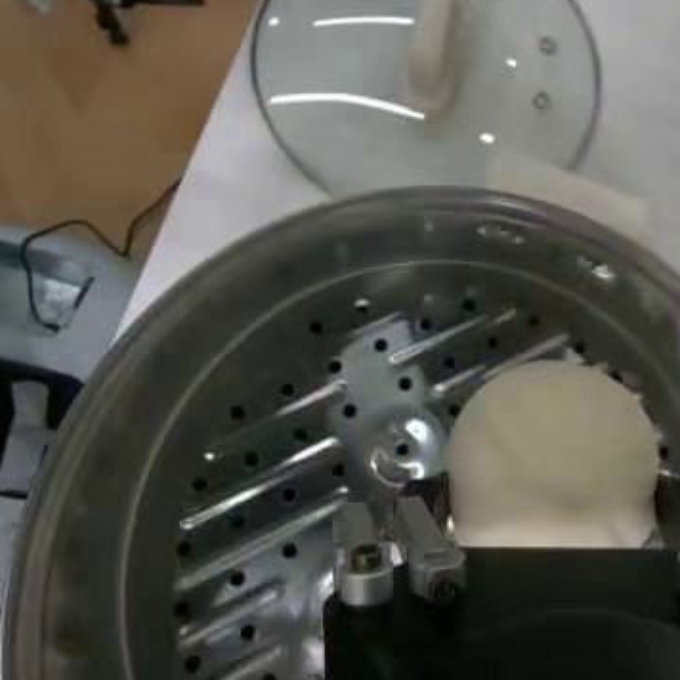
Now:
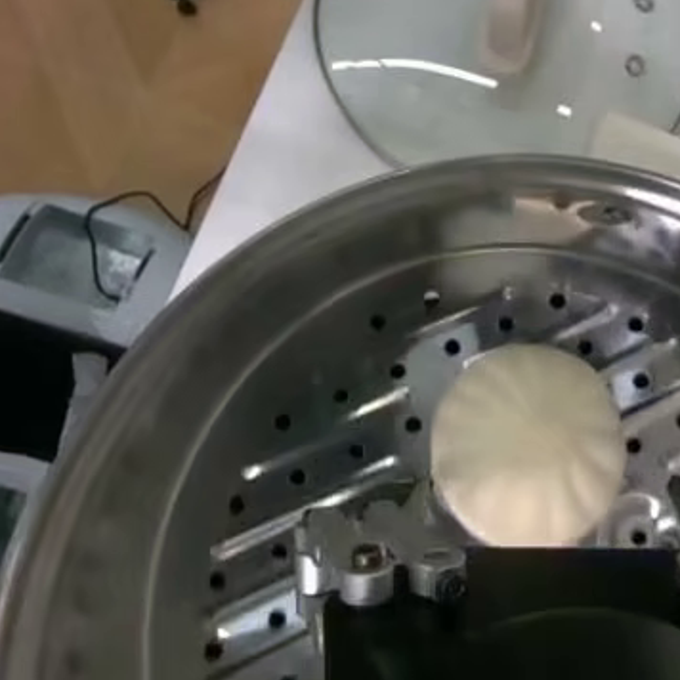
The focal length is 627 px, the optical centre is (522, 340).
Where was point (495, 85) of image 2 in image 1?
[420, 116]
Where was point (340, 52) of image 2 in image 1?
[278, 89]
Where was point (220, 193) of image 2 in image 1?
[168, 221]
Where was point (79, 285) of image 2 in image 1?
[14, 315]
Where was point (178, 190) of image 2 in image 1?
[116, 218]
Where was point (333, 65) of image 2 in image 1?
[271, 100]
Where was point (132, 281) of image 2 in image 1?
[72, 309]
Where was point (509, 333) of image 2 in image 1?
[428, 332]
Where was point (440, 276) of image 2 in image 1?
[369, 286]
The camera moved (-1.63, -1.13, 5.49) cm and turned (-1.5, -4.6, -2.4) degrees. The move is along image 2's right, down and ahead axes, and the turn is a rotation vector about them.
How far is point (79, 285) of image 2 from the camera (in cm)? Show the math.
In image 1: (14, 315)
Lens distortion: too large to triangulate
Depth by eye ≈ 95.3 cm
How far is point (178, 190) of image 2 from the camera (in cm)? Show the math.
In image 1: (116, 218)
Lens distortion: small
Without the rotation = (116, 218) rotated by (1.5, 4.6, 2.4) degrees = (187, 192)
Parallax in x = 187 - 178 = 9 px, too small to triangulate
Depth by eye ≈ 119.6 cm
